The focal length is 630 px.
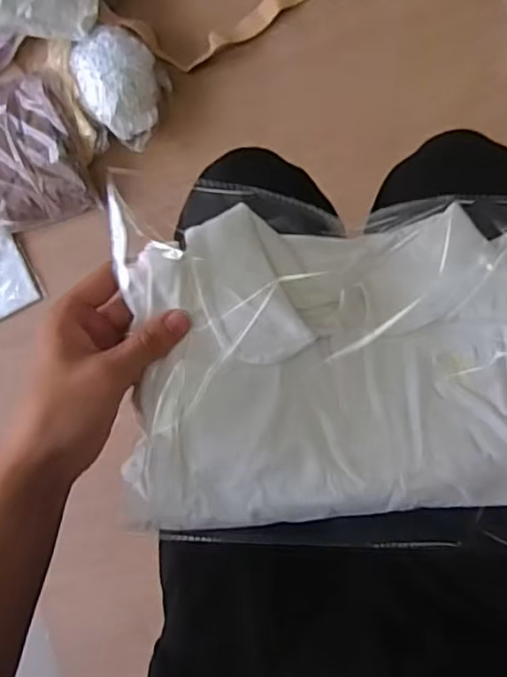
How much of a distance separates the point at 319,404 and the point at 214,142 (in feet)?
2.50

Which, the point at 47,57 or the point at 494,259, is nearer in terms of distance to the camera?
the point at 494,259

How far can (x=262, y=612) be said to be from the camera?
0.40 metres

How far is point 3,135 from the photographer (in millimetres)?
1064

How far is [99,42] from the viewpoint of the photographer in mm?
1026

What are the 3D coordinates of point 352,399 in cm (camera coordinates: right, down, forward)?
(6.4, 4.0, 40.0)

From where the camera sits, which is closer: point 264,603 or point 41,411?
point 41,411

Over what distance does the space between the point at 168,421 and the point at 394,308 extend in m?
0.16

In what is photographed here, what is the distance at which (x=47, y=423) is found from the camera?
342mm

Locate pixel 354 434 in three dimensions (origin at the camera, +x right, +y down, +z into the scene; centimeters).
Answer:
(6.4, 6.2, 39.7)

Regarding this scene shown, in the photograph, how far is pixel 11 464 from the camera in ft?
1.12

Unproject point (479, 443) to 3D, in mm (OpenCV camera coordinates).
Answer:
(144, 67, 394)

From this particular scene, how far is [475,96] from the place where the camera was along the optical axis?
3.357 feet

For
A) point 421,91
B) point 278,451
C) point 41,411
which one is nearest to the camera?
point 41,411

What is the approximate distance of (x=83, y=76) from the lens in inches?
40.57

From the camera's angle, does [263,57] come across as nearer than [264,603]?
No

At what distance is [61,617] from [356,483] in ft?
3.27

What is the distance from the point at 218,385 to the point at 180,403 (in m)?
0.03

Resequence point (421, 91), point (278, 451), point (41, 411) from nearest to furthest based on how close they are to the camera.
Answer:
point (41, 411) < point (278, 451) < point (421, 91)

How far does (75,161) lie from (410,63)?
0.56 m

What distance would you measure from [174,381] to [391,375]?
0.14 metres

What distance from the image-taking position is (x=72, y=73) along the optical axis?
1.04 metres

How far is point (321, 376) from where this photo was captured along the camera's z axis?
39.7 centimetres
